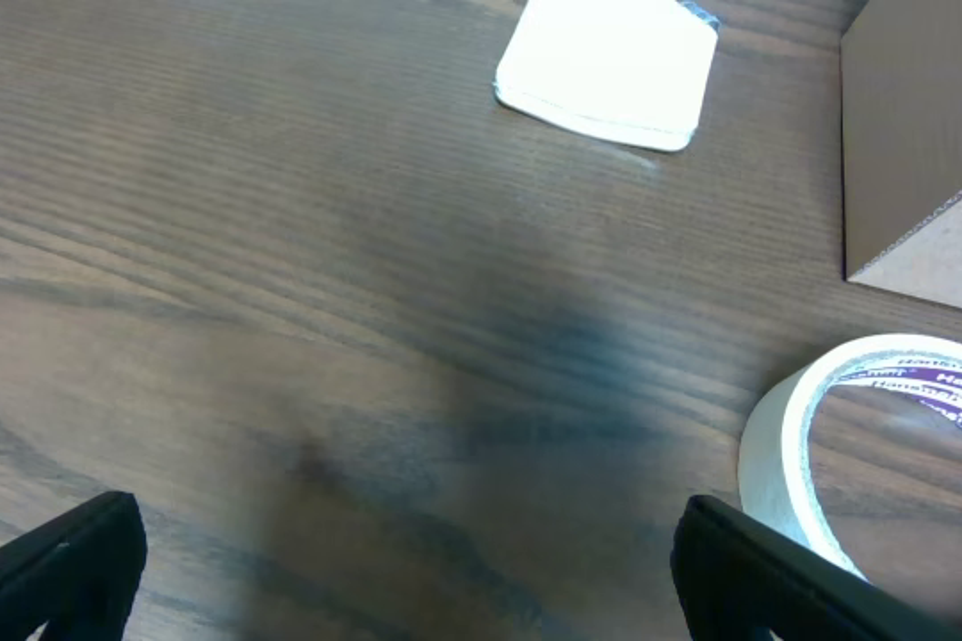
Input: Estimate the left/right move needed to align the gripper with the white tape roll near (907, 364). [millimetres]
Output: right by 150
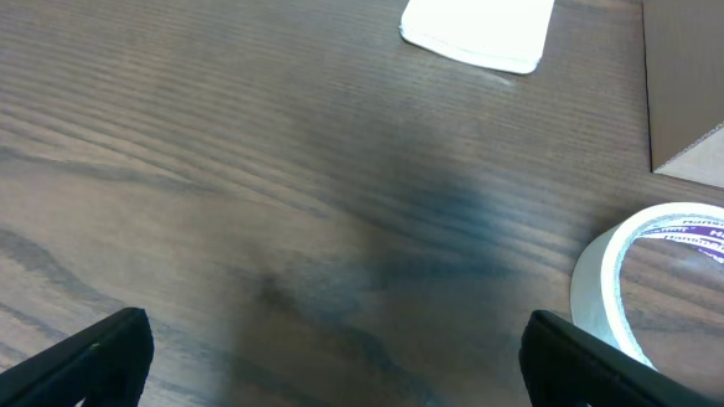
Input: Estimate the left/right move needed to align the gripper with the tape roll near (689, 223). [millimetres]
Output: right by 153
